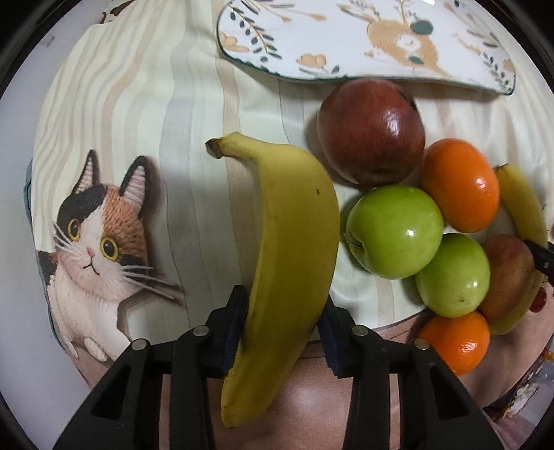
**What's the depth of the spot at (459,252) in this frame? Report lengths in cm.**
9.0 centimetres or so.

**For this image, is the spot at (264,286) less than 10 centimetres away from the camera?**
Yes.

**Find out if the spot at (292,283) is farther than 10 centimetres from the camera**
No.

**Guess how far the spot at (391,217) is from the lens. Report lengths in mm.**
Roughly 88 millimetres from the viewpoint.

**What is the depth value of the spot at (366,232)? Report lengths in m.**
Depth: 0.095 metres.

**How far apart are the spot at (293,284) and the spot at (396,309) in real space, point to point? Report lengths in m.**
My estimate is 0.088 metres.

